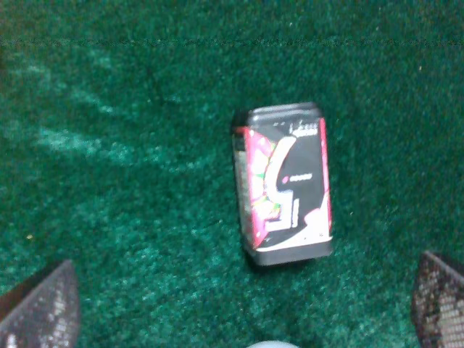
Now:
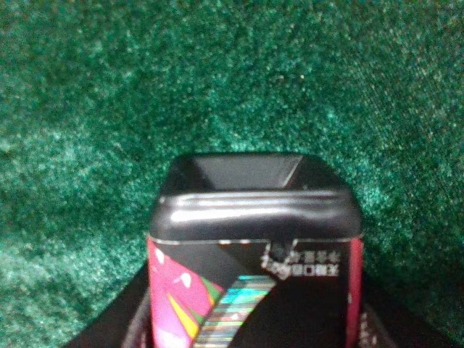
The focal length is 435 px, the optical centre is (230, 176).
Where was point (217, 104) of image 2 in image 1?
[274, 89]
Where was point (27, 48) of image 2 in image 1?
[194, 56]
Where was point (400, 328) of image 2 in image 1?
on the gripper
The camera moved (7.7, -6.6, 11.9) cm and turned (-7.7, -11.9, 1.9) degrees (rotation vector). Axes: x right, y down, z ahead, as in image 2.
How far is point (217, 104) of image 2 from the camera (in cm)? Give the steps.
Same point in image 1: (274, 89)
Lens distortion: small
Without the rotation = (274, 89) rotated by (7.7, 11.9, -1.9) degrees = (368, 17)
Shift in x = 368 - 217 = 151 px
Pixels from centre = 368 - 230 = 138 px
Depth = (focal length · move right - pixels from centre · move ahead) / shift = (435 · 7.7 - 138 · 11.9) / 151 = (3349.5 - 1642.2) / 151 = 1707.3 / 151 = 11.3 cm
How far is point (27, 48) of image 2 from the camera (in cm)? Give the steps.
Same point in image 1: (194, 56)
Lens distortion: small
Without the rotation = (194, 56) rotated by (7.7, 11.9, -1.9) degrees = (280, -11)
Shift in x = 280 - 27 = 253 px
Pixels from centre = 280 - 230 = 50 px
Depth = (focal length · move right - pixels from centre · move ahead) / shift = (435 · 7.7 - 50 · 11.9) / 253 = (3349.5 - 595) / 253 = 2754.5 / 253 = 10.9 cm
